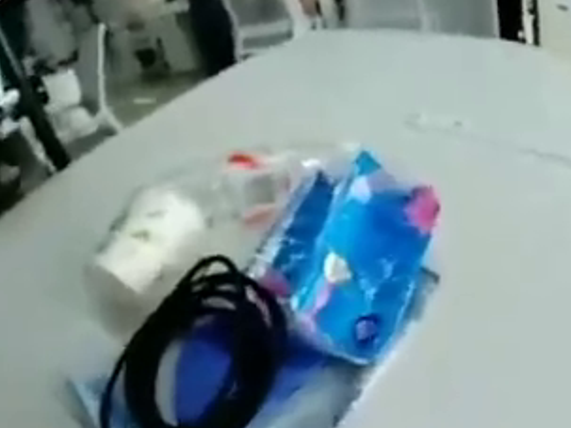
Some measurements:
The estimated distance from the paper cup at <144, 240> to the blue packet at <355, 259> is 5 in.
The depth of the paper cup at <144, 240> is 10 in.
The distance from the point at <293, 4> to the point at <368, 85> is 81 in.
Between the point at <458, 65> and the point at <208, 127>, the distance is 18 in.
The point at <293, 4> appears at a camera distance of 91 in.
